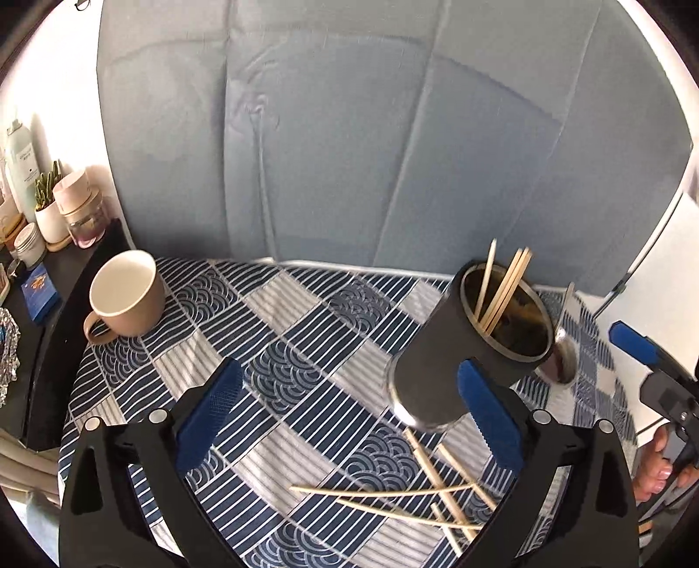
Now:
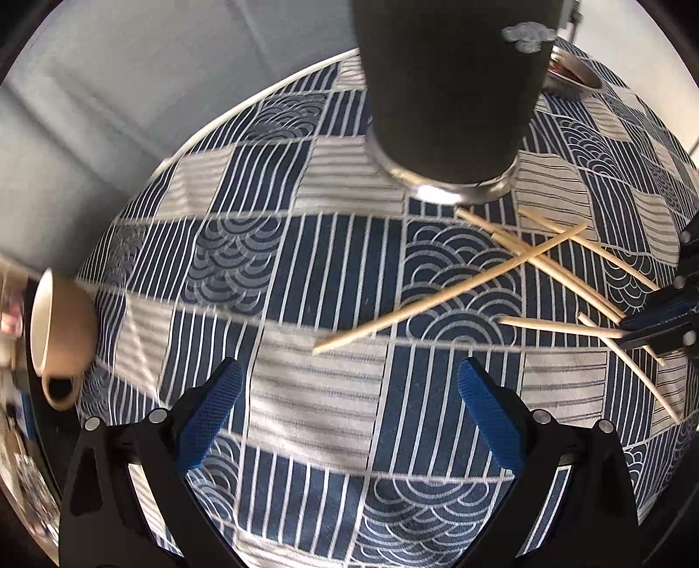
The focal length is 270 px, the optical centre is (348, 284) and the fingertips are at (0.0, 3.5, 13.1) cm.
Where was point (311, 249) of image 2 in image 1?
[326, 404]
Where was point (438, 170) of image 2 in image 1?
[410, 401]
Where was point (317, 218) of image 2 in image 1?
[339, 391]
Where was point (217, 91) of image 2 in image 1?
[334, 250]
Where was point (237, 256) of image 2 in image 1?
[287, 377]
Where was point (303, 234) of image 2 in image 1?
[327, 394]
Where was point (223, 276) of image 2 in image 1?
[273, 382]
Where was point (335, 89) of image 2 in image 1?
[398, 306]
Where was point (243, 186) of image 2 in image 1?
[311, 337]
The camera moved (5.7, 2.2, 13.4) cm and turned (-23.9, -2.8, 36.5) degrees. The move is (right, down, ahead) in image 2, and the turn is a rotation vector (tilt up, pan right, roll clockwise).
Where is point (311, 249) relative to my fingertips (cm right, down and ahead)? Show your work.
Match in image 1: (326, 404)
Lens distortion: too large to triangulate
Depth ≈ 16.0 cm
Right of the camera = (x − centre x) × depth / focal length = (311 − 348) × 16.0 / 270 = -2.2 cm
Down from the camera = (y − centre y) × depth / focal length = (249 − 284) × 16.0 / 270 = -2.1 cm
Offset = (right, down, depth) − fingertips = (-2.2, -2.1, 16.0) − (0.0, 3.5, 13.1) = (-2.2, -5.6, 2.9) cm
Between the fingers? no
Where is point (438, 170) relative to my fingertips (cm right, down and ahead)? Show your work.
Match in image 1: (410, 401)
Lens distortion: too large to triangulate
Depth ≈ 13.9 cm
Right of the camera ≈ 5.2 cm
Down from the camera ≈ -6.6 cm
Offset = (right, down, depth) − fingertips = (5.2, -6.6, 13.9) − (0.0, 3.5, 13.1) = (5.2, -10.1, 0.8) cm
Between the fingers? no
